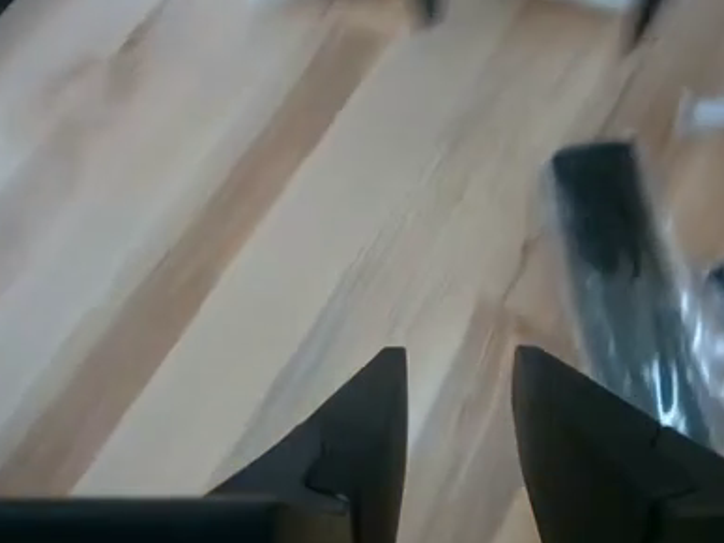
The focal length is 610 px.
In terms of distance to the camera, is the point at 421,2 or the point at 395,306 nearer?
the point at 421,2

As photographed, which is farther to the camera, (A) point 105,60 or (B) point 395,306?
(A) point 105,60

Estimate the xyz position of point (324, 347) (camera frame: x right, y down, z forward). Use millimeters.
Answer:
(-12, 26, 210)

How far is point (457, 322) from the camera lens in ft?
0.650

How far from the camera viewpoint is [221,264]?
0.235 m

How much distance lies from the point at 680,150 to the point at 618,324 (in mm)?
66

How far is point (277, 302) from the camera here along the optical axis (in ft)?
0.727

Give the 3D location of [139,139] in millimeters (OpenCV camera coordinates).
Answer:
(-97, -58, 274)

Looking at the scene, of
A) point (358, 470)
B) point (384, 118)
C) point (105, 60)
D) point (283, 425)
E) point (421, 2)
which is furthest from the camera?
point (105, 60)

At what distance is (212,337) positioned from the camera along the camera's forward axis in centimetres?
22.4

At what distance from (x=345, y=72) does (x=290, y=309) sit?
0.342ft

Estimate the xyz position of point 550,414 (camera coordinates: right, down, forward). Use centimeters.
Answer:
(2.5, 1.9, 7.9)

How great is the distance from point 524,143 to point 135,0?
21.8 centimetres

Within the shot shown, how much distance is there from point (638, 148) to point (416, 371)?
108 mm

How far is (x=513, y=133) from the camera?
0.218m

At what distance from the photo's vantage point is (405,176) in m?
0.225

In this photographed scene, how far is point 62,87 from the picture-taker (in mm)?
303

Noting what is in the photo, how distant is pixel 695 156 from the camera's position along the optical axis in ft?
0.636

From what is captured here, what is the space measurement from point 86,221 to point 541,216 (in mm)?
187

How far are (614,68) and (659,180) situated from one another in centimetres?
5.0

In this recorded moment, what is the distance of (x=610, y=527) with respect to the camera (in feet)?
0.207

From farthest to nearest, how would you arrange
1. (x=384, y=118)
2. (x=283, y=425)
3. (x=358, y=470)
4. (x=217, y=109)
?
(x=217, y=109) > (x=384, y=118) > (x=283, y=425) > (x=358, y=470)

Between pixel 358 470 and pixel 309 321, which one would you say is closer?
pixel 358 470
